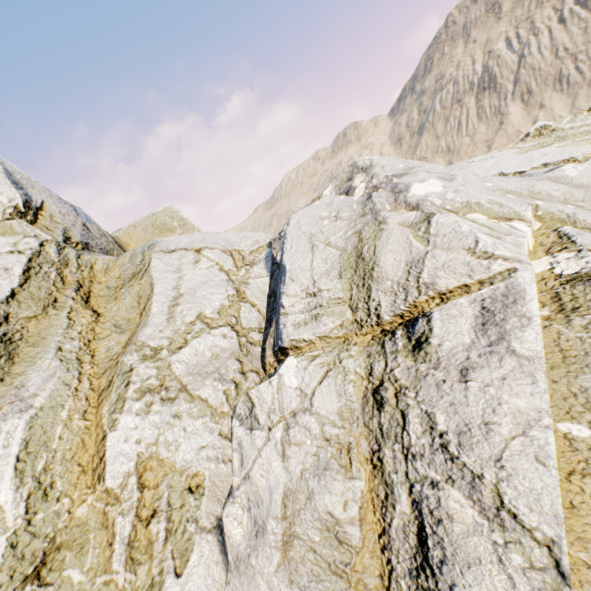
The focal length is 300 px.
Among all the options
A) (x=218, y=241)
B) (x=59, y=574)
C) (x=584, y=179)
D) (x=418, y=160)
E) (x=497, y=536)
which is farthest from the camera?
(x=418, y=160)

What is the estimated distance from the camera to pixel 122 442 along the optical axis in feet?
15.5

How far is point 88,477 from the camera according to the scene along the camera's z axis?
463 centimetres

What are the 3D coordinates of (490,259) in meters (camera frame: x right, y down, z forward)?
(2.44, -0.46, 3.70)

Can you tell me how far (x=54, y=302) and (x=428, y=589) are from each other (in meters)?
7.89

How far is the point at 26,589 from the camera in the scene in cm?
366

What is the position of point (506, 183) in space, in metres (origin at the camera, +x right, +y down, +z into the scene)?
(3.97, -2.11, 5.56)

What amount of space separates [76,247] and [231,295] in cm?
505

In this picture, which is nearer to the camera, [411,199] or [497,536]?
[497,536]

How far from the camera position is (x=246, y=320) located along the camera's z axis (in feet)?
22.6

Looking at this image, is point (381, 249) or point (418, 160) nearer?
point (381, 249)

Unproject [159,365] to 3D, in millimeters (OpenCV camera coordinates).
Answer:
(-2634, 1348, 5715)

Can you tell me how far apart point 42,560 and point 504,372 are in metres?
6.17

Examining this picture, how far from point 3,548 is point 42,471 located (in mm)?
860

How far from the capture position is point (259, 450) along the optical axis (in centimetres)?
445

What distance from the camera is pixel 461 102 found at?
57.2 metres

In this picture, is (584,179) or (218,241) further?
(218,241)

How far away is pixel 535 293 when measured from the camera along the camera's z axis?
127 inches

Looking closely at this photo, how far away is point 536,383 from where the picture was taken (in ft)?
9.57

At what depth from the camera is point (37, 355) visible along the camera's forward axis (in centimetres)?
540

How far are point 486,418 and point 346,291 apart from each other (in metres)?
2.70

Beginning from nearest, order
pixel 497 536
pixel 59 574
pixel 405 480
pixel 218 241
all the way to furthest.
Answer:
pixel 497 536 → pixel 405 480 → pixel 59 574 → pixel 218 241

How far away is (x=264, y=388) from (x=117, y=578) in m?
3.02
